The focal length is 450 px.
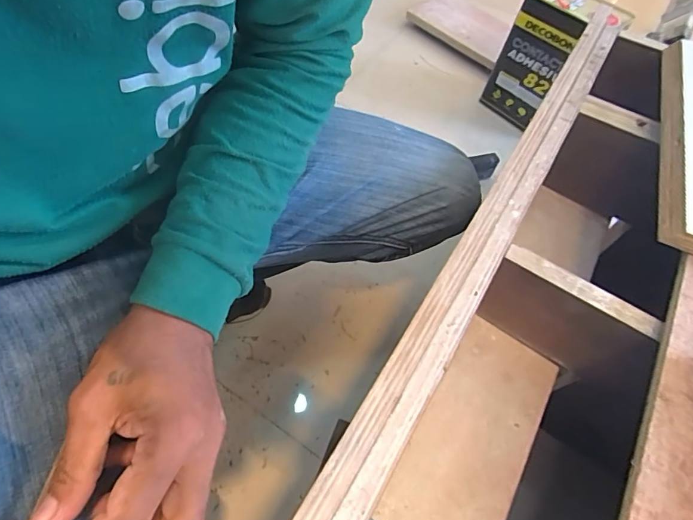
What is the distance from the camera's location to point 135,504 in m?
0.225

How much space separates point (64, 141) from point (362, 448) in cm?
26.9

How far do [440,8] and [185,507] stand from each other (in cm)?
117.7

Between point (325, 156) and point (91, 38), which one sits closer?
point (91, 38)

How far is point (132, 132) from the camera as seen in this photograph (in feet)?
0.918

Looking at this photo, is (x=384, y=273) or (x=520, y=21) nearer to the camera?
(x=384, y=273)

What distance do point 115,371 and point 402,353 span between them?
19.3 cm

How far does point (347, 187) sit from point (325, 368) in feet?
1.006

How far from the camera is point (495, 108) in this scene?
3.141ft

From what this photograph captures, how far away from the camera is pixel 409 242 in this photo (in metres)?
0.505

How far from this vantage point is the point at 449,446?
0.453 m

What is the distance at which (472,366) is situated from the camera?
1.628 ft

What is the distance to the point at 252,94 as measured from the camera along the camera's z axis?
306 millimetres

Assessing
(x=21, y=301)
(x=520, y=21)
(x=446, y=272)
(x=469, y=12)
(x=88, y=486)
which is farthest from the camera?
(x=469, y=12)

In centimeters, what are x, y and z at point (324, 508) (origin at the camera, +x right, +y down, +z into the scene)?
(-1.5, 14.8, 28.0)

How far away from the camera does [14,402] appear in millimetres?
264

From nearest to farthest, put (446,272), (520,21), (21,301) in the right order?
(21,301) < (446,272) < (520,21)

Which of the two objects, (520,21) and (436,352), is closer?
(436,352)

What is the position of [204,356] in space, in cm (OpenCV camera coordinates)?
(-9.1, 6.0, 28.2)

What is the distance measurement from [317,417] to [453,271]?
337 mm

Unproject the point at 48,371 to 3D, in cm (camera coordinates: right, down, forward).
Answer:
(-19.8, 7.3, 28.3)

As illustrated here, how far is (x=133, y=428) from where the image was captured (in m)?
0.247

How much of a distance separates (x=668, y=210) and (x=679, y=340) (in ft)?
0.398
